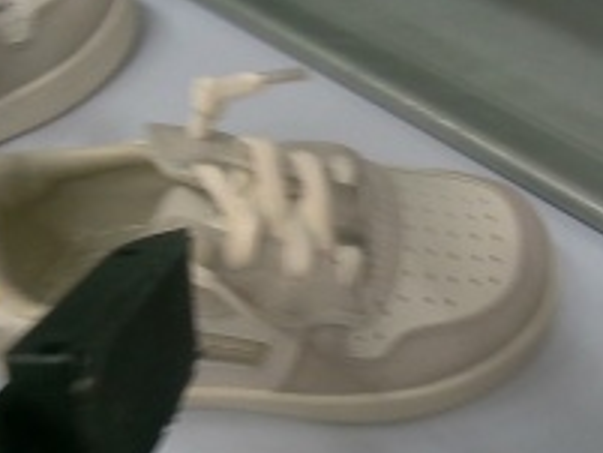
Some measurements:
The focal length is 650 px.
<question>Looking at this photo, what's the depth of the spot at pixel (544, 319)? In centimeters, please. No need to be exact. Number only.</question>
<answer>17</answer>
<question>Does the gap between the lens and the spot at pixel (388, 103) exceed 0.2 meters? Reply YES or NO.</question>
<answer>YES</answer>
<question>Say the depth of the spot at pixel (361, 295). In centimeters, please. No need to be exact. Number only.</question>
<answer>16</answer>
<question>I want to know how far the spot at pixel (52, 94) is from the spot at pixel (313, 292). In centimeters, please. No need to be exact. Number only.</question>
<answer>16</answer>
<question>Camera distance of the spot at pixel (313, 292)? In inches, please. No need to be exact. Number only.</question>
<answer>6</answer>
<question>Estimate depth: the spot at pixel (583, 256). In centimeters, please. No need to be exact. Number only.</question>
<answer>20</answer>
